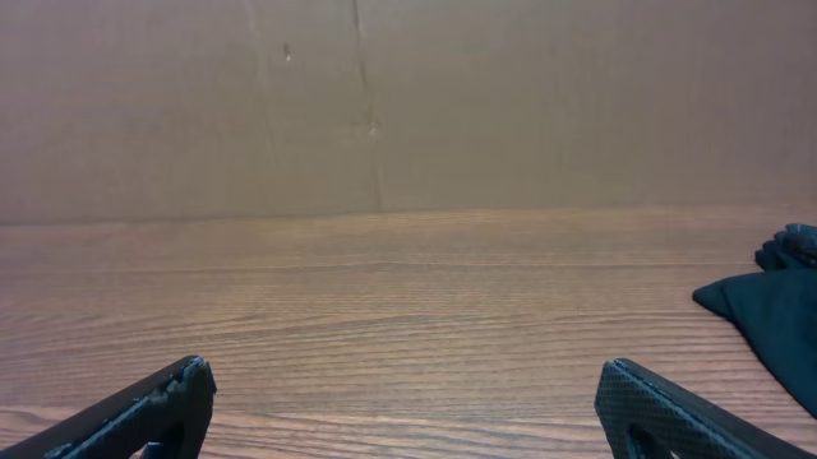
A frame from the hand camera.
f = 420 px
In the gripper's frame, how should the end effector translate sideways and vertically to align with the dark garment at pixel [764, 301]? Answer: Right by 12 inches, down by 5 inches.
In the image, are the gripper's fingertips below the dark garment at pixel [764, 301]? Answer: Yes.
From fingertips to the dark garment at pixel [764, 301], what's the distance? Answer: 16 inches.
